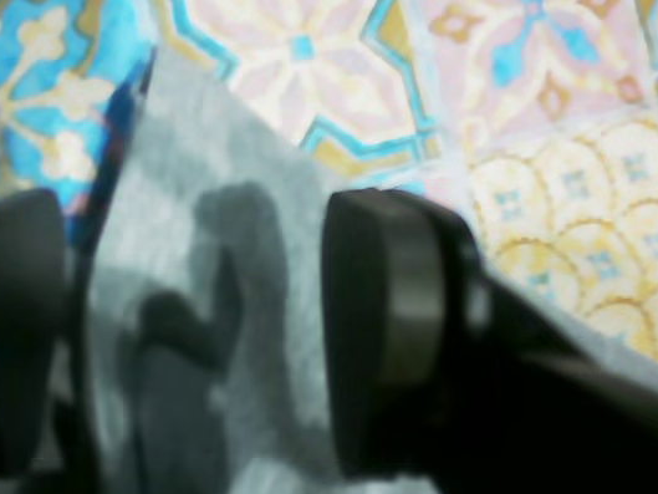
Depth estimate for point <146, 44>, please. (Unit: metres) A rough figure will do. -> 0.18 m
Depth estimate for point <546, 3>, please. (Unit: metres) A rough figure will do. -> 0.25 m
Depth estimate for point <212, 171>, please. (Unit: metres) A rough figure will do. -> 0.16 m
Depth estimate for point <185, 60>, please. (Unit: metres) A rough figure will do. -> 0.18 m
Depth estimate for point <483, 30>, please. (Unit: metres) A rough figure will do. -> 0.23 m
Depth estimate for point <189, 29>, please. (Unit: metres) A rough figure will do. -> 0.19 m
